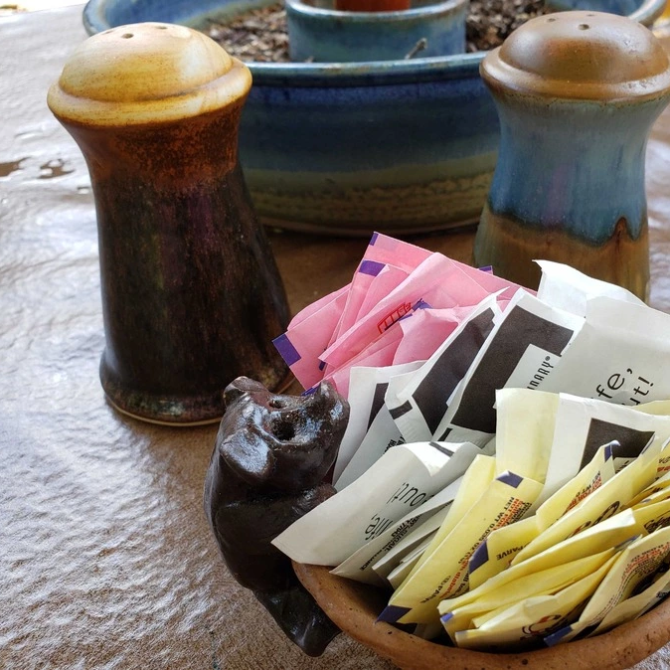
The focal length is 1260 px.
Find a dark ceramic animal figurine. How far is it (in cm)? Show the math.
Position in the image: (273, 494)
Endpoints: (271, 393), (297, 645)
Size in pixels = sqrt((297 - 271)**2 + (645 - 393)**2) = 253 px
Physical size ~ 5.8 cm
Depth = focal length * physical size / size in pixels = 1260 * 5.8 / 253 = 28.9 cm
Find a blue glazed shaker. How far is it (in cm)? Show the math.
Position in the image: (574, 147)
Endpoints: (536, 286), (589, 12)
Size in pixels = sqrt((589 - 536)**2 + (286 - 12)**2) = 279 px
Physical size ~ 8.4 cm
Depth = focal length * physical size / size in pixels = 1260 * 8.4 / 279 = 37.9 cm
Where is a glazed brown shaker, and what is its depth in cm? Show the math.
Position in the image: (173, 220)
Endpoints: (140, 26), (206, 419)
Size in pixels = sqrt((206 - 140)**2 + (419 - 26)**2) = 399 px
Physical size ~ 12.0 cm
Depth = focal length * physical size / size in pixels = 1260 * 12.0 / 399 = 37.9 cm
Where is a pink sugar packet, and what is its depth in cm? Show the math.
Position in the image: (379, 308)
Endpoints: (283, 356), (488, 268)
Size in pixels = sqrt((488 - 283)**2 + (356 - 268)**2) = 223 px
Physical size ~ 5.9 cm
Depth = focal length * physical size / size in pixels = 1260 * 5.9 / 223 = 33.3 cm
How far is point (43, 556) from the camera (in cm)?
35.8
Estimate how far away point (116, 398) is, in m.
0.411
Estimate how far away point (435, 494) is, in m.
0.286
